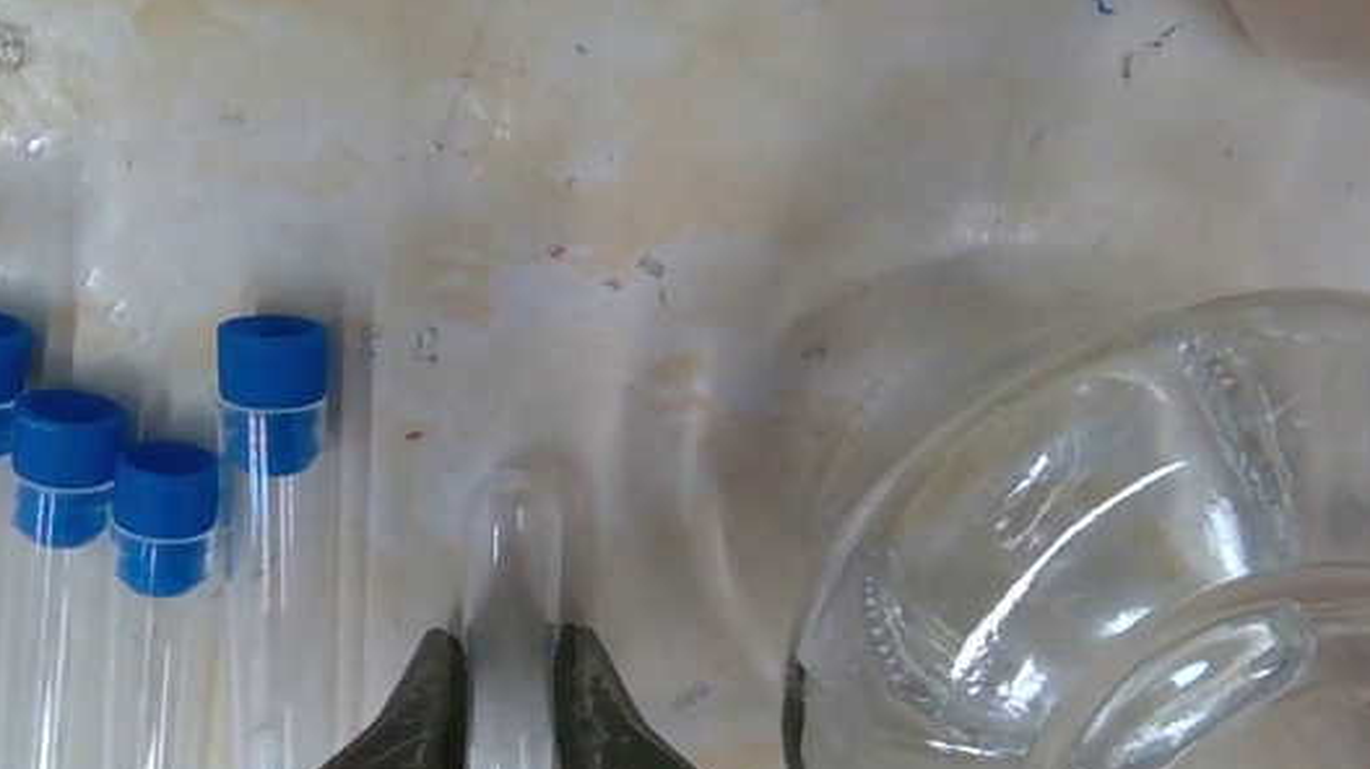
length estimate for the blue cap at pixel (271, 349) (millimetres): 19
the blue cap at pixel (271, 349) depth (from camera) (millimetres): 128
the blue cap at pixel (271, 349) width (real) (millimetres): 12
